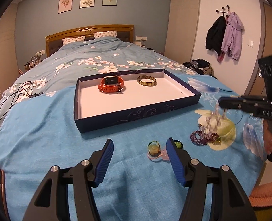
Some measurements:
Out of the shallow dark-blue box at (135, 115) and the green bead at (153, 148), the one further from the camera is the shallow dark-blue box.
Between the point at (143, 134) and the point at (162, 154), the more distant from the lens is the point at (143, 134).
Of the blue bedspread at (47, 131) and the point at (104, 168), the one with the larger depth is the blue bedspread at (47, 131).
